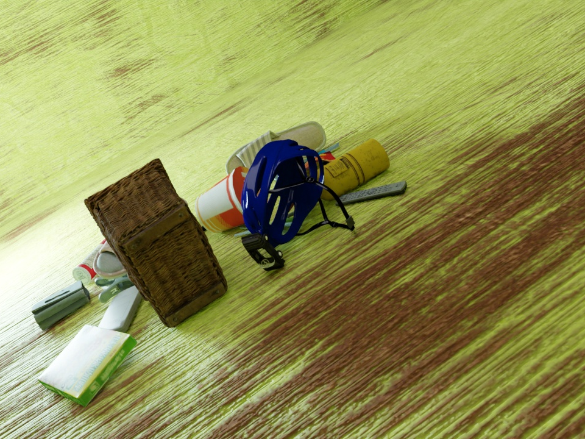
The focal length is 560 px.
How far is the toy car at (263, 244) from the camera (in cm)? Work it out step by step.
Edges: (246, 235), (279, 268)
Physical size parallel to the image plane ≈ 7.9 cm
Size in the image = √((279 − 246)² + (268 − 235)²) = 47 px
Depth = focal length × physical size / size in the image = 560 × 7.9 / 47 = 94.1 cm
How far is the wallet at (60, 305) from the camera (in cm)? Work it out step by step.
Edges: (35, 321), (86, 288)
Physical size parallel to the image plane ≈ 13.9 cm
Size in the image = √((86 − 35)² + (321 − 288)²) = 61 px
Depth = focal length × physical size / size in the image = 560 × 13.9 / 61 = 127.6 cm
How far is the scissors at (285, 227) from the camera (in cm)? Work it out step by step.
Edges: (233, 235), (293, 210)
Physical size parallel to the image plane ≈ 13.4 cm
Size in the image = √((293 − 233)² + (235 − 210)²) = 65 px
Depth = focal length × physical size / size in the image = 560 × 13.4 / 65 = 115.4 cm
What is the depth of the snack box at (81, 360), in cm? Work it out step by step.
Edges: (116, 331), (61, 395)
Physical size parallel to the image plane ≈ 14.6 cm
Size in the image = √((116 − 61)² + (395 − 331)²) = 84 px
Depth = focal length × physical size / size in the image = 560 × 14.6 / 84 = 97.3 cm
